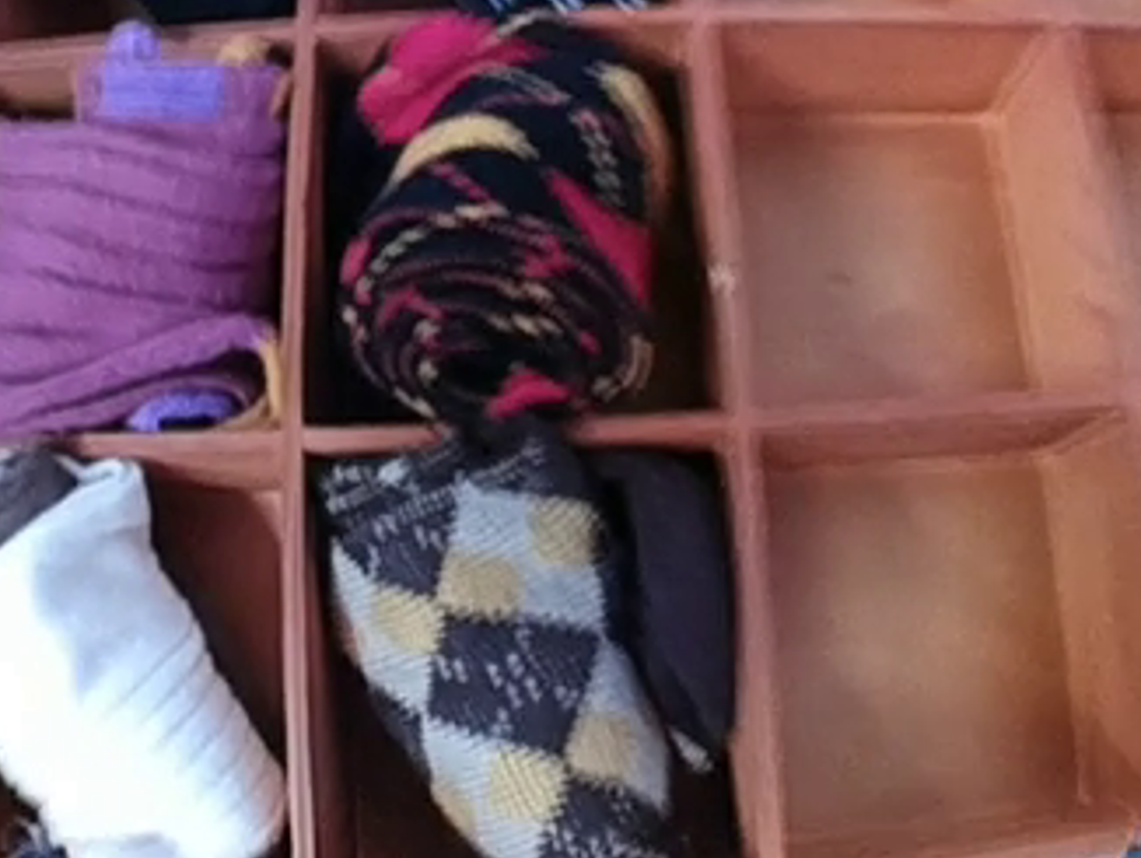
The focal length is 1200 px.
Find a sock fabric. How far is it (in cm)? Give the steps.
Position in the image: (467, 555)
Endpoints: (376, 707), (615, 638)
Size in the image = √((615 - 376)² + (707 - 638)²) = 249 px
Real size ≈ 4.5 cm
Distance from the camera = focal length × real size / size in the image = 1200 × 4.5 / 249 = 21.7 cm
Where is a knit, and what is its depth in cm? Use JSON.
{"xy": [516, 152], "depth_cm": 21.1}
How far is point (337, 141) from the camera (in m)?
0.240
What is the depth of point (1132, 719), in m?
0.216
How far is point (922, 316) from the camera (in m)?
0.271
